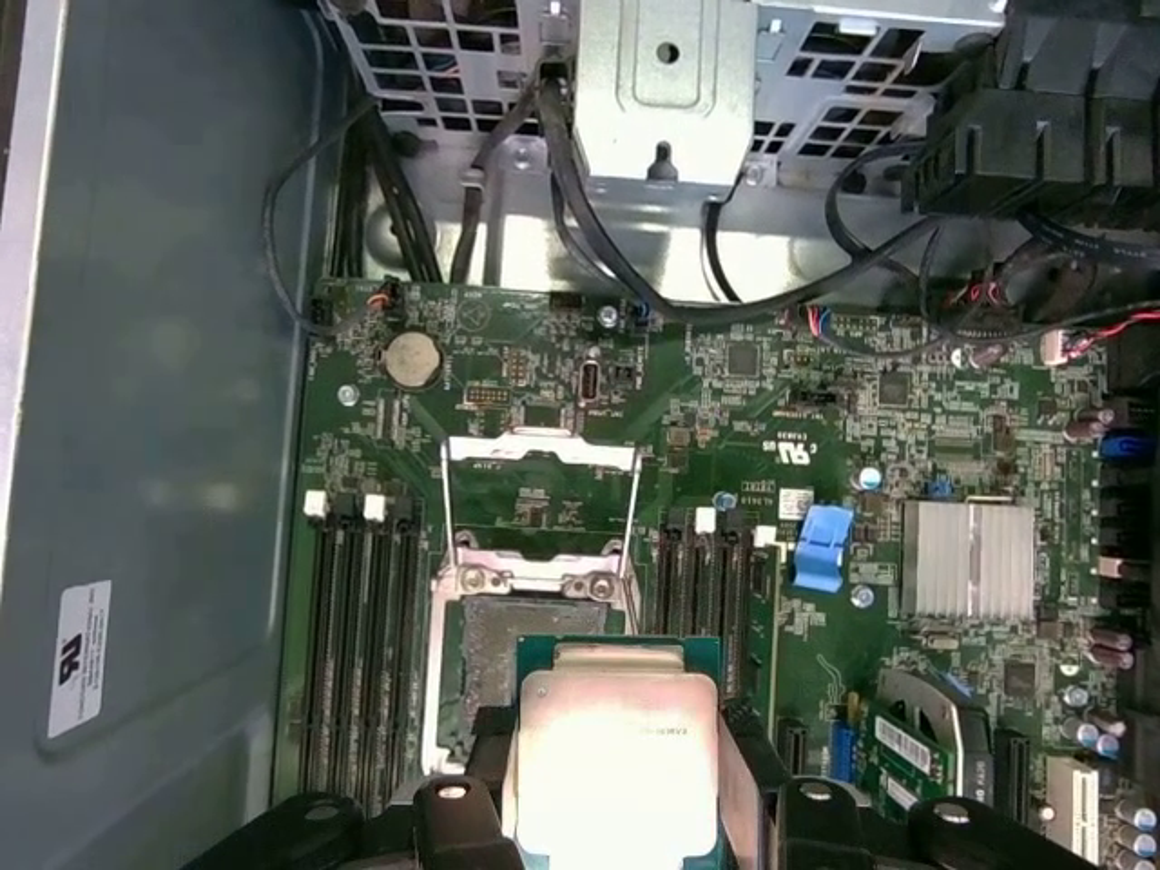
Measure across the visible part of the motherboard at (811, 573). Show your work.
Actual size ≈ 30.0 cm
Opposite edges: (292, 541), (1097, 591)
Size in the image = √((1097 − 292)² + (591 − 541)²) = 807 px
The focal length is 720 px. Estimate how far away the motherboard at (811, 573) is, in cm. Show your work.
Distance from the camera = focal length × actual size / size in the image = 720 × 30.0 / 807 = 26.8 cm
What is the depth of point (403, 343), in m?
0.262
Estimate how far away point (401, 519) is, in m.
0.250
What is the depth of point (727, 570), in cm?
26.0
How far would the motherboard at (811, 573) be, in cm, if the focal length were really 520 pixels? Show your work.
Distance from the camera = focal length × actual size / size in the image = 520 × 30.0 / 807 = 19.3 cm
